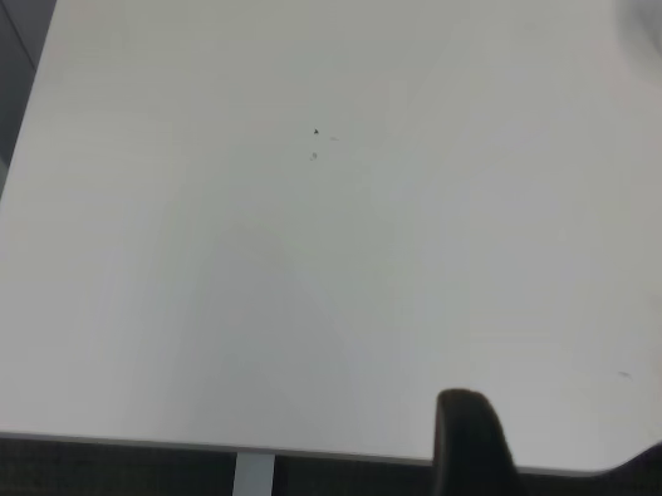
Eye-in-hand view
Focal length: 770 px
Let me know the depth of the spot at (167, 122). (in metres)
~0.581 metres
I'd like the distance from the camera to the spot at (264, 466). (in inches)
~46.9 inches
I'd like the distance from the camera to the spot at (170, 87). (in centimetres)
~59.6 centimetres
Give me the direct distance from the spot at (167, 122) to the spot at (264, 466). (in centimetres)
~74.9 centimetres
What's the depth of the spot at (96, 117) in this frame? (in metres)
~0.583 metres
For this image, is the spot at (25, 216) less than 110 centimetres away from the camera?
Yes
